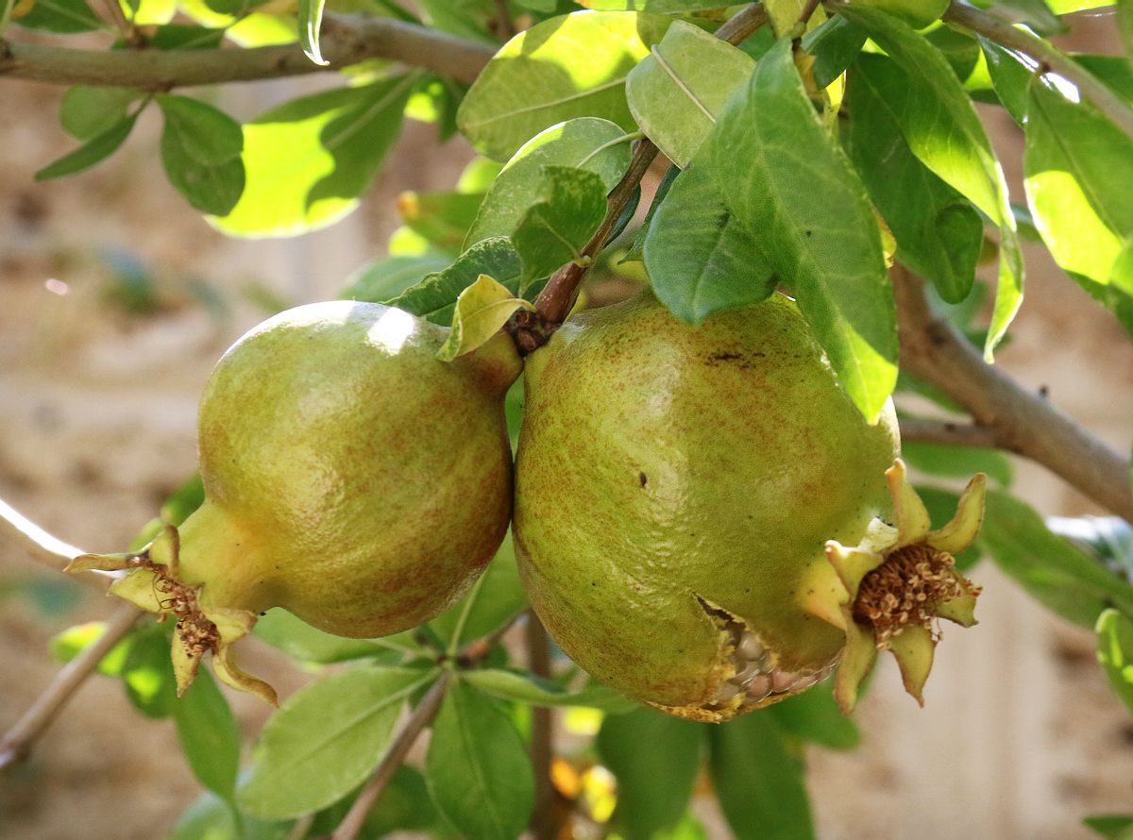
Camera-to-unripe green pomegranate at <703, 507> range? 11.7 inches.
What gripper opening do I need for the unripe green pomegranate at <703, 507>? 2.9 inches.
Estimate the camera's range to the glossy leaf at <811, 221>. 10.9 inches.
